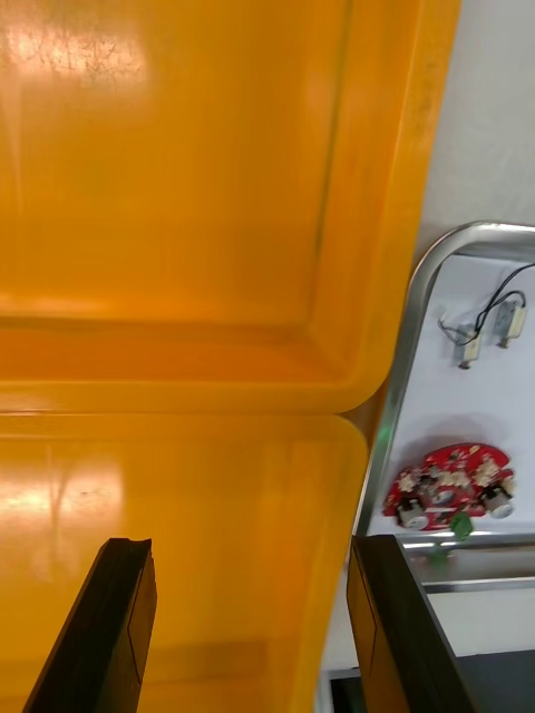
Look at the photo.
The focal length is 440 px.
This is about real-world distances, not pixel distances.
point-to-point distance the spot at <136, 163>–the spot at <214, 245>: 5 cm
farther from lens, the spot at <202, 267> or the spot at <408, 484>: the spot at <408, 484>
the spot at <202, 267> to the spot at <389, 84> straight line: 12 cm
camera depth of the spot at <371, 303>: 18 cm
the spot at <136, 163> depth: 21 cm
camera range to the spot at <191, 478>: 28 cm
